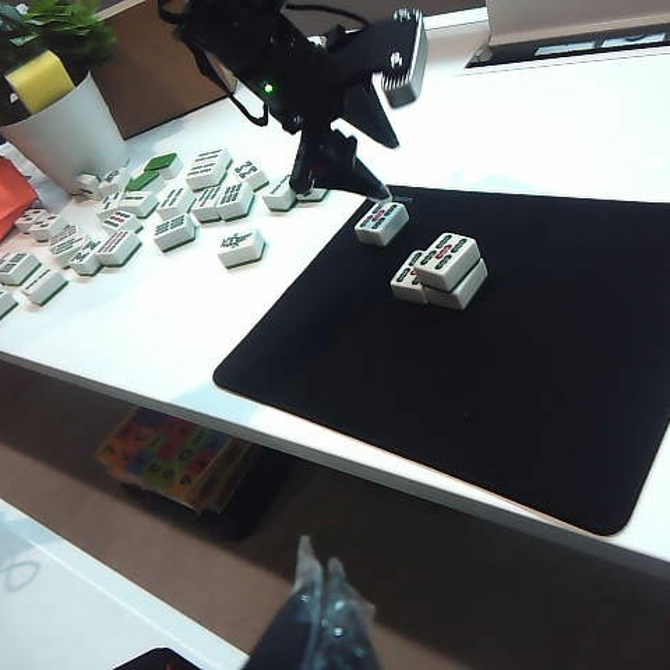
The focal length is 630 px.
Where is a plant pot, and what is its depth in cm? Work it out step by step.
Position in the image: (71, 140)
Edges: (34, 163), (111, 117)
Apparent span = √((111 - 34)² + (163 - 117)²) = 90 px
Real span ≈ 13.2 cm
Depth = focal length · real span / apparent span = 630 · 13.2 / 90 = 92.4 cm
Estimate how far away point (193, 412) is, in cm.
54.9
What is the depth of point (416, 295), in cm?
52.2
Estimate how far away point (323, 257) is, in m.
0.633
